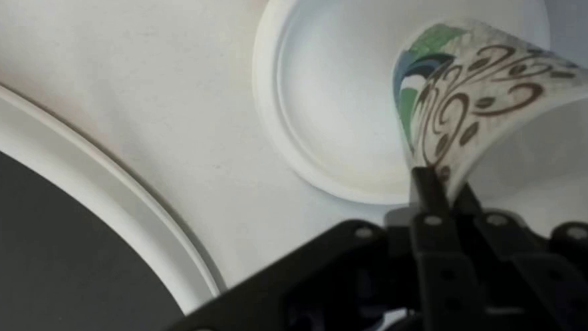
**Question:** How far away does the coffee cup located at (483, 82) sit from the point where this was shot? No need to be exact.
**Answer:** It's 0.16 m away.

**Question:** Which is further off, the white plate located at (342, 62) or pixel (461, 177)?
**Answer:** The white plate located at (342, 62), I'd say.

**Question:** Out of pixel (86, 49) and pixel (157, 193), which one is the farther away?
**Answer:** Pixel (157, 193).

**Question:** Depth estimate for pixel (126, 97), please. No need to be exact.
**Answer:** Close to 0.26 m.

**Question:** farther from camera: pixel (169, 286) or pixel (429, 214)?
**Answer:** Pixel (169, 286).

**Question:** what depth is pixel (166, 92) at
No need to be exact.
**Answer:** About 0.25 m.

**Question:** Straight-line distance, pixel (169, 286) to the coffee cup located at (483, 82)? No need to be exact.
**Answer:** Looks like 0.20 m.

